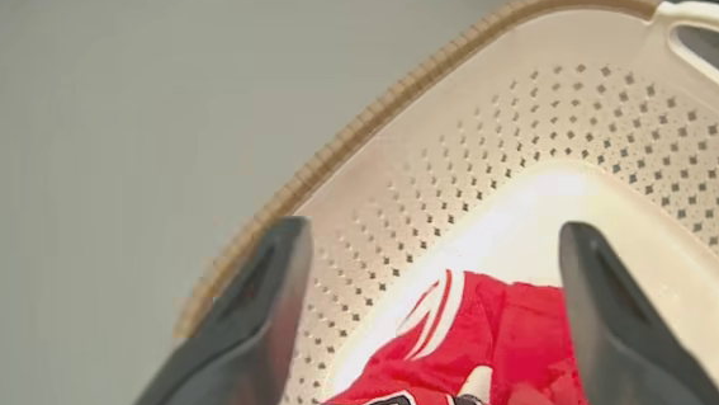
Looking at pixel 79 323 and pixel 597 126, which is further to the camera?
pixel 79 323

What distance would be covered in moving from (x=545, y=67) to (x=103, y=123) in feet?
1.191

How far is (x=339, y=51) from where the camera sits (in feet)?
1.673

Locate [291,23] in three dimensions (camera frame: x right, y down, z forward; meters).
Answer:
(-0.054, -0.146, 0.529)

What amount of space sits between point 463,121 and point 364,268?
107 mm

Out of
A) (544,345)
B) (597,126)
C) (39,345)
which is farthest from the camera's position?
(39,345)

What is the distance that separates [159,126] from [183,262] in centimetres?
11.9

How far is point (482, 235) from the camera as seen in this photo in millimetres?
419

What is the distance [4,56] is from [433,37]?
1.235 feet

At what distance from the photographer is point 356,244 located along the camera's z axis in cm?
36.4

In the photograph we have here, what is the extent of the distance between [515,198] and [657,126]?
114 mm

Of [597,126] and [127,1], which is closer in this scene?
[597,126]

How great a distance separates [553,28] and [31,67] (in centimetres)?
45.4

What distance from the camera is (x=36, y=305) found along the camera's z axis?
0.482 metres

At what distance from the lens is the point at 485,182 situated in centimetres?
41.1

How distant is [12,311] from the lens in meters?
0.484

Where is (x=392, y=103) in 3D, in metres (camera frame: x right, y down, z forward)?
(0.017, -0.048, 0.309)

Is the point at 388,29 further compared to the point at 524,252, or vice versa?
the point at 388,29

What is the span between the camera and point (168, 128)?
51.6 centimetres

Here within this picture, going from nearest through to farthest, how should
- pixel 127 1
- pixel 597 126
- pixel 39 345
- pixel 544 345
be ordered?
1. pixel 544 345
2. pixel 597 126
3. pixel 39 345
4. pixel 127 1

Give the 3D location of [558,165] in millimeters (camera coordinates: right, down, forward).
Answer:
(134, -25, 407)

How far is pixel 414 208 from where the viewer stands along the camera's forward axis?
1.266ft

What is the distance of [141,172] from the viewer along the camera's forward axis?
1.661ft
